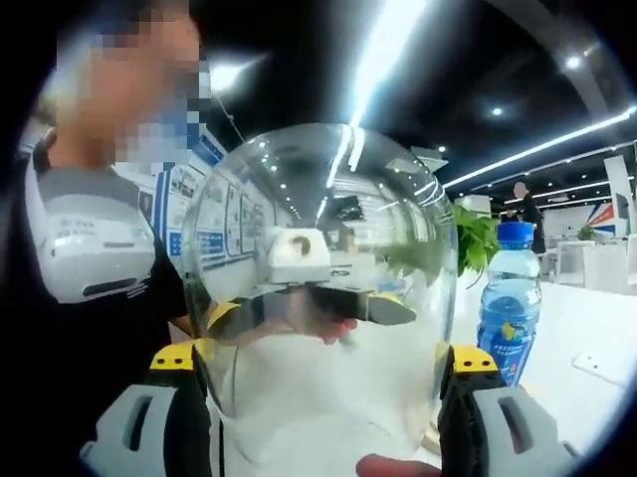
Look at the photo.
Prompt: Tell me how far into the scene the spot at pixel (494, 177) sits, measured from the camera.
A: 6.25 m
B: 3.59 m
Response: B

Prompt: What's the distance from my viewpoint to the spot at pixel (495, 172)?
A: 15.05 m
B: 1.60 m
C: 3.38 m
D: 7.13 m
Response: C

Prompt: In this picture, how far from the camera is the spot at pixel (481, 254)?
A: 0.57 m
B: 0.40 m
Response: B

Prompt: The spot at pixel (209, 136) — depth?
A: 2.27 m
B: 3.66 m
Response: A

Prompt: How far into the scene is the spot at pixel (446, 107), counting from the camera?
A: 2.10 m
B: 4.64 m
C: 3.12 m
D: 1.41 m
Response: A

Prompt: depth check: the spot at pixel (307, 64) vs the spot at pixel (475, 158), which is farther
A: the spot at pixel (475, 158)
B: the spot at pixel (307, 64)
Response: A

Prompt: How far from the spot at pixel (446, 107) is the spot at pixel (307, 64)?
A: 1.34 m
B: 1.91 m
C: 2.72 m
D: 3.89 m
Response: B

Prompt: Can you estimate how far the spot at pixel (209, 136) is from the spot at pixel (481, 254)?
A: 2.01 m
B: 4.76 m
C: 3.10 m
D: 1.31 m
Response: C

